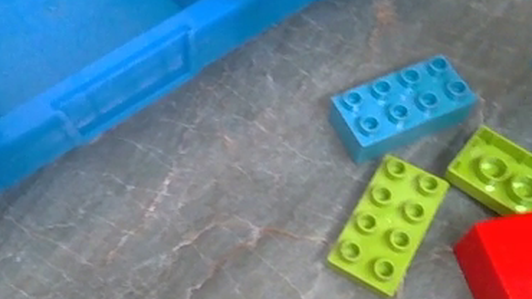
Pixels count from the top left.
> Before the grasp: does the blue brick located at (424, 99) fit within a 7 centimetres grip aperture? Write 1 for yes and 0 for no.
1
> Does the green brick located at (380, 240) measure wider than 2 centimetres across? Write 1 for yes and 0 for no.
1
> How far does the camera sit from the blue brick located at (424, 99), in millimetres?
I'd estimate 278 millimetres.
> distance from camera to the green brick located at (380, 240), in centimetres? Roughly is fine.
26 centimetres or so.
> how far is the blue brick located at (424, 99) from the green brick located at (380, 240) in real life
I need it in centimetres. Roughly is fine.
About 8 centimetres apart.
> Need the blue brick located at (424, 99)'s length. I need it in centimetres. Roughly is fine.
around 7 centimetres
